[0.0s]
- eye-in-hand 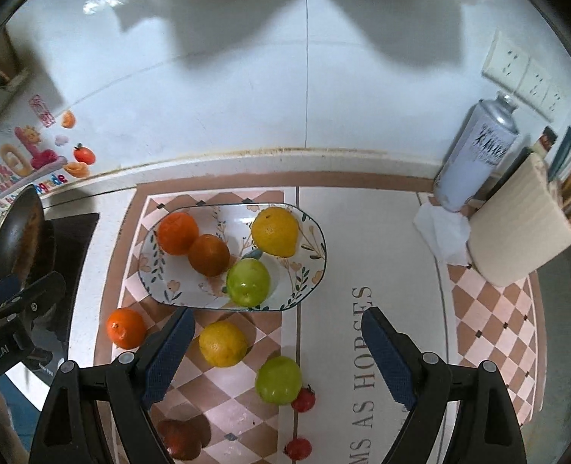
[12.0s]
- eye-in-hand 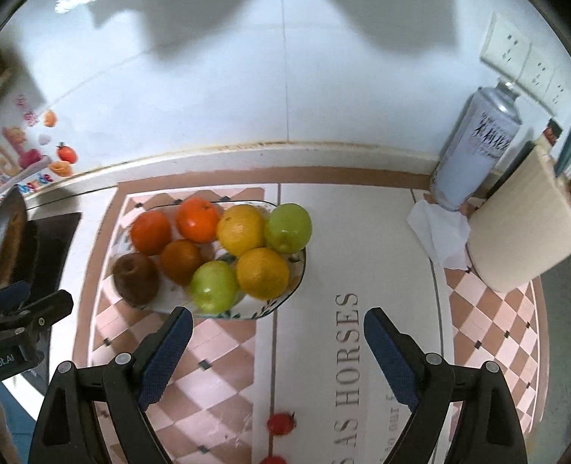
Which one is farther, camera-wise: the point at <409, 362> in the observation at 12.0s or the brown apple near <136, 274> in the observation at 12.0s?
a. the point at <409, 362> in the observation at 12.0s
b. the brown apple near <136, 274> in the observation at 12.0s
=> b. the brown apple near <136, 274> in the observation at 12.0s
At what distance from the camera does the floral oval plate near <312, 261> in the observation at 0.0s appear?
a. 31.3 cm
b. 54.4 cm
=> a. 31.3 cm
